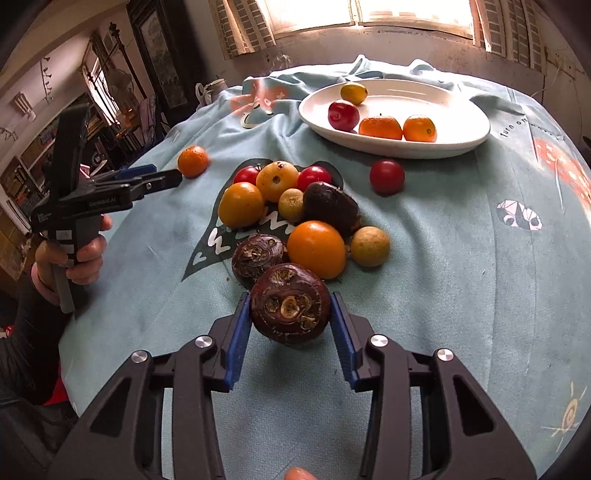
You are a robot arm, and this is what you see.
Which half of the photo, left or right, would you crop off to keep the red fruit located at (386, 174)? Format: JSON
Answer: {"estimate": "left"}
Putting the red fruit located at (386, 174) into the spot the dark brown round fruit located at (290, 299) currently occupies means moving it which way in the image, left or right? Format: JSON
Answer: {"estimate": "left"}
